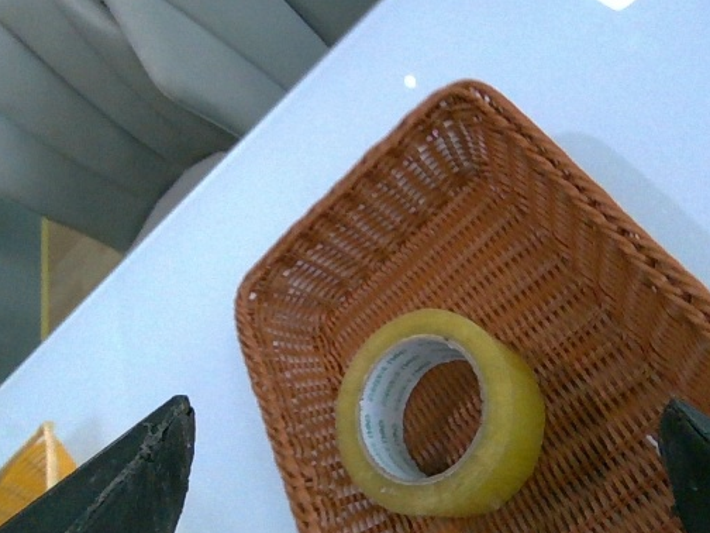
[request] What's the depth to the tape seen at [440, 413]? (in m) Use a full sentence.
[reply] From the lens, the tape seen at [440, 413] is about 0.354 metres away.
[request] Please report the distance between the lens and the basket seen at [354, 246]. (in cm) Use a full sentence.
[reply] Measured from the camera, the basket seen at [354, 246] is 42.3 centimetres away.
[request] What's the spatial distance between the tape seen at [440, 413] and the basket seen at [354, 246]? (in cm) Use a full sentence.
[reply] Taking depth into account, the tape seen at [440, 413] and the basket seen at [354, 246] are 14.1 centimetres apart.
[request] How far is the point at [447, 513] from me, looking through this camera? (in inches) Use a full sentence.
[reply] The range from the camera to the point at [447, 513] is 10.9 inches.
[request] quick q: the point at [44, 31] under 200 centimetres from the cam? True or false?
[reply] true
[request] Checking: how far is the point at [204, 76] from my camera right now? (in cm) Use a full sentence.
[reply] The point at [204, 76] has a depth from the camera of 85.3 centimetres.
